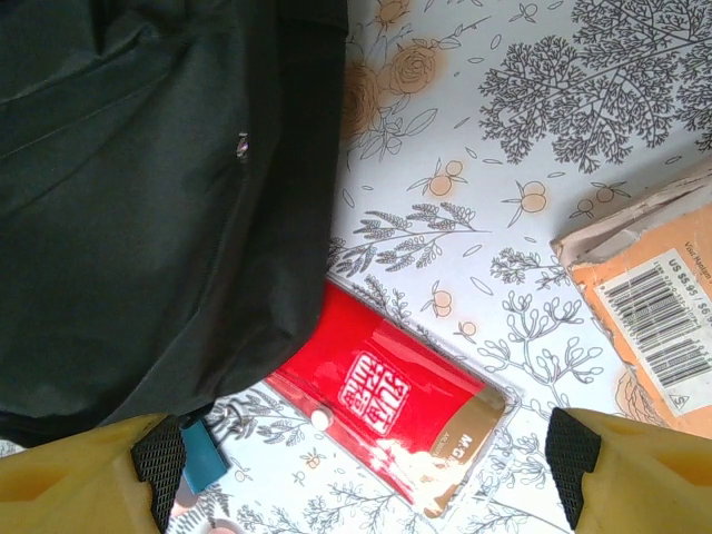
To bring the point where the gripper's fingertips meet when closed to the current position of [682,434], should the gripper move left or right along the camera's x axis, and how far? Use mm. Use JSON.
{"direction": "right", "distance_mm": 56}

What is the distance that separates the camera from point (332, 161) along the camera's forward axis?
22.9 cm

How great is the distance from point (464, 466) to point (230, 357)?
13.2cm

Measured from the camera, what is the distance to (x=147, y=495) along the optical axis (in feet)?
0.262

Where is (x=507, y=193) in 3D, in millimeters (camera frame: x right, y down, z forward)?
(74, -36, 215)

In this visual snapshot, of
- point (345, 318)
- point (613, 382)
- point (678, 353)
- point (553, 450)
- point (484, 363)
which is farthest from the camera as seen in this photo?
point (345, 318)

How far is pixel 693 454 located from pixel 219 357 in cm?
19.1

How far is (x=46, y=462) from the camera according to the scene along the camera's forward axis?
71 mm

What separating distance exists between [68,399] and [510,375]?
23.2 cm

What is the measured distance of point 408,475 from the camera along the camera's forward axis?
0.778 ft

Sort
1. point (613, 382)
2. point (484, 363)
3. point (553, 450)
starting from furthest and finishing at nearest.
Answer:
point (484, 363)
point (613, 382)
point (553, 450)

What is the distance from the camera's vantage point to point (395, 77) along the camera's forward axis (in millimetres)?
242

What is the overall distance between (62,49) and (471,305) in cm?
23.7

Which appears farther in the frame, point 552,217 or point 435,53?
point 435,53

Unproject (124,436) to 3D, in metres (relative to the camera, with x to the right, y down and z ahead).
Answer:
(-0.043, 0.031, 0.079)

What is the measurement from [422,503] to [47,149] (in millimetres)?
278

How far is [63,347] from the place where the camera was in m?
0.236

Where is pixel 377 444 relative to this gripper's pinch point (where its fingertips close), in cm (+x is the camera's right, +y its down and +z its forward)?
(0.9, 6.3, 14.8)

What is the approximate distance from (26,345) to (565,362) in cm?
28.6

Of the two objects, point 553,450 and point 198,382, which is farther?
point 198,382

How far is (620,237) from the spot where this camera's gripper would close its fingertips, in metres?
0.130

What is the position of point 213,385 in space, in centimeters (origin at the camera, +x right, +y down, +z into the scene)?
(-7.4, 6.0, 21.9)

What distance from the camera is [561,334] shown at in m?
0.204

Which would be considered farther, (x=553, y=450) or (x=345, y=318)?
(x=345, y=318)

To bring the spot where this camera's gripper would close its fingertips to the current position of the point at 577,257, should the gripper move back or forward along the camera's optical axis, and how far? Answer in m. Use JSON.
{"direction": "forward", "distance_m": 0.078}

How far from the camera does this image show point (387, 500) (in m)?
0.245

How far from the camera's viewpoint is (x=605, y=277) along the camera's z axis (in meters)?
0.170
